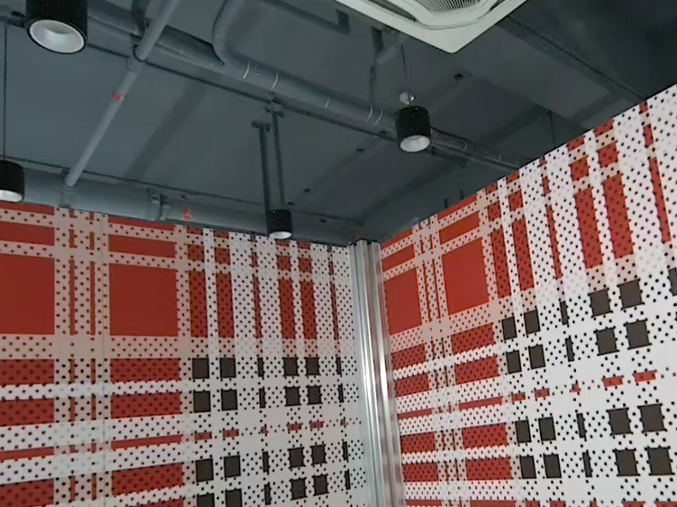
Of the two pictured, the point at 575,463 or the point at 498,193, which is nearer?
the point at 575,463

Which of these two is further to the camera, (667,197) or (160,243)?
(160,243)

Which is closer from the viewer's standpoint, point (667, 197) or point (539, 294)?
point (667, 197)

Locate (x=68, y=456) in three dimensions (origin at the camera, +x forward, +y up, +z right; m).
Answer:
(0.555, -0.179, -0.246)

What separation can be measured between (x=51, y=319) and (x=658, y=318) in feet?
1.818

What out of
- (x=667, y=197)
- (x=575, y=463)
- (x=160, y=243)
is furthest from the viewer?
(x=160, y=243)

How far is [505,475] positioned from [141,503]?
368 millimetres

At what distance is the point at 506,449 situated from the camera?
22.63 inches

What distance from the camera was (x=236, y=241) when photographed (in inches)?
28.15

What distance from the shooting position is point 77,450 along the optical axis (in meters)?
0.560

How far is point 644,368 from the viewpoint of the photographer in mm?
458

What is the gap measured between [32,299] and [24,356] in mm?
51

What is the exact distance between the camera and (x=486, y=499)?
1.935 ft

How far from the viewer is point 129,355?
2.007 feet

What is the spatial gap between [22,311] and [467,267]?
44.6 centimetres

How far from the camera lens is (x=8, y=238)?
0.586 metres

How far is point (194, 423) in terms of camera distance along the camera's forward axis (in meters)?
0.624

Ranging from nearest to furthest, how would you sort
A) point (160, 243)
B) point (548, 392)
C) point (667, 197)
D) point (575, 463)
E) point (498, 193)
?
1. point (667, 197)
2. point (575, 463)
3. point (548, 392)
4. point (498, 193)
5. point (160, 243)

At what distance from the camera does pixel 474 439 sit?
24.19 inches

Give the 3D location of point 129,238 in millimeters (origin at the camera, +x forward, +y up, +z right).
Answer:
(648, 11, -214)

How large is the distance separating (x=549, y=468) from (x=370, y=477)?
260 millimetres

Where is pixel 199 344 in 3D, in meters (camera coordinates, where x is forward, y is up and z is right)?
(0.653, -0.097, -0.147)

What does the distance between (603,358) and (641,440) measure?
0.075 m
